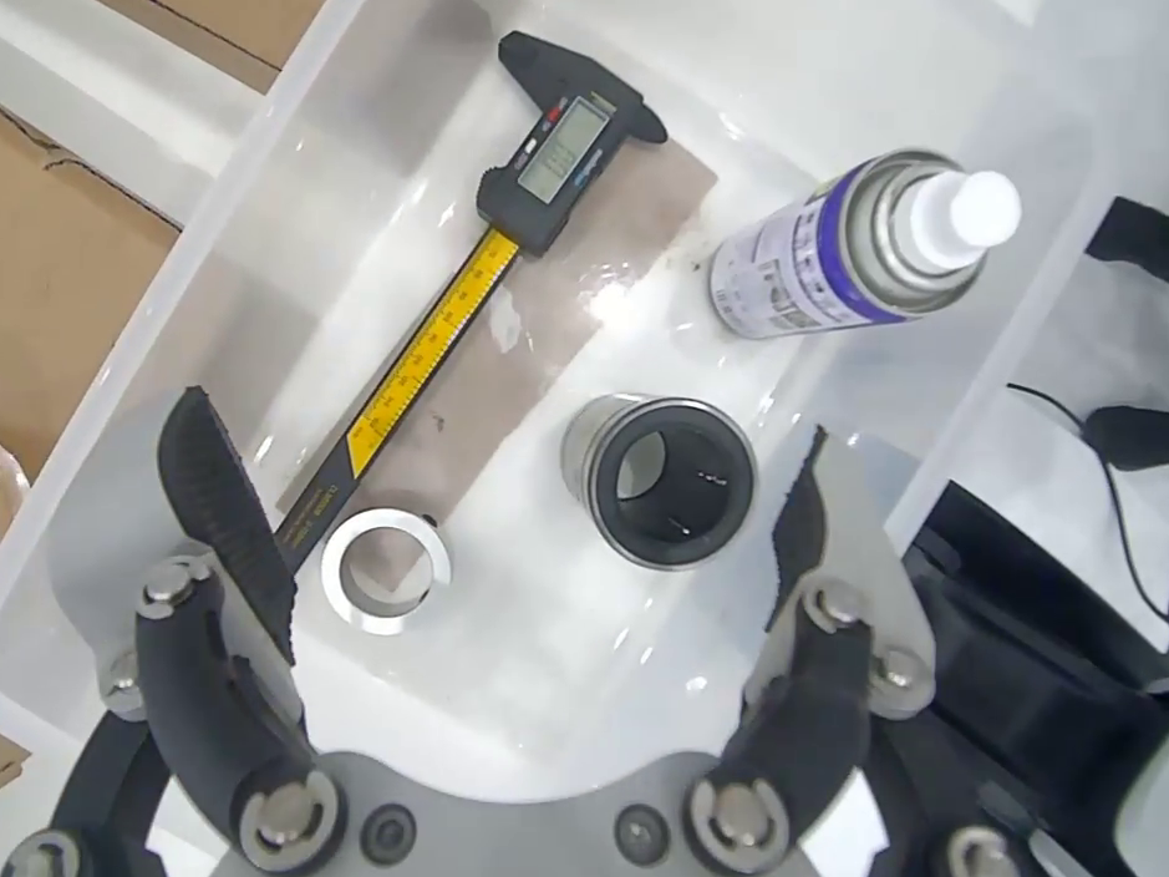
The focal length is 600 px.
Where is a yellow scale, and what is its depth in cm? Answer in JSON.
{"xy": [469, 302], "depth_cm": 23.1}
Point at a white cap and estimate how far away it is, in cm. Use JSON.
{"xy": [955, 222], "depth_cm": 13.1}
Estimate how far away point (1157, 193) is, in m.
0.979
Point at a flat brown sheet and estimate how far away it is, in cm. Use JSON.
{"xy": [641, 221], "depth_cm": 24.1}
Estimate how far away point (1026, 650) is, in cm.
65.0
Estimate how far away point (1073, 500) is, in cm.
64.5
